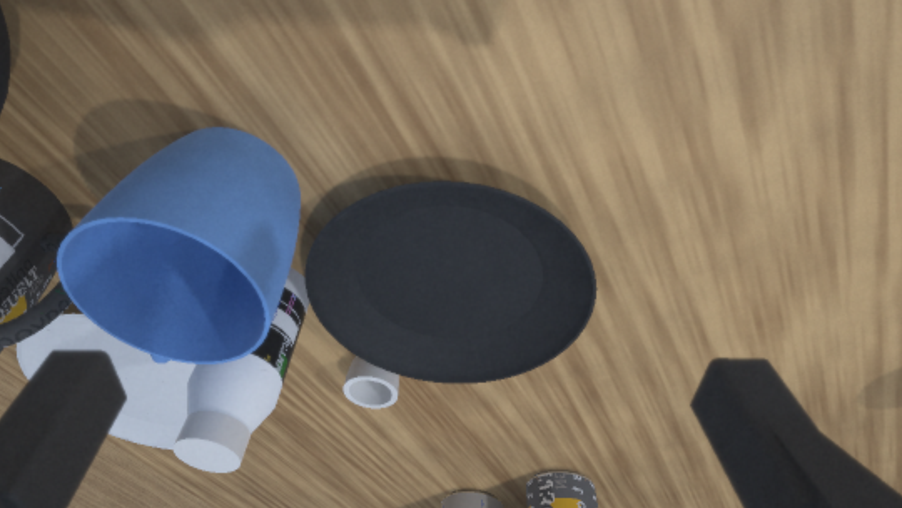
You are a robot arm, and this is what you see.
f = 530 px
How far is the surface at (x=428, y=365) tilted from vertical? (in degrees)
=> 55
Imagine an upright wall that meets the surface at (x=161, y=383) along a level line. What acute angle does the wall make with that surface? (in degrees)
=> 90
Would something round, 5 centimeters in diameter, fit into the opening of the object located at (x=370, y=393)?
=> nope
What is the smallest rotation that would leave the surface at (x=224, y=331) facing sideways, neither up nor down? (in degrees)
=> 1
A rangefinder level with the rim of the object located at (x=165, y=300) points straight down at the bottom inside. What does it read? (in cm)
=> 7
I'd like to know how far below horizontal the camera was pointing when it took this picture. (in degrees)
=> 47
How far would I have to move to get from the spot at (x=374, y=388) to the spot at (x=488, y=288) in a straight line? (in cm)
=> 12
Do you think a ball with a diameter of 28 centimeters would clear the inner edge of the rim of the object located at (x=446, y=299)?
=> nope
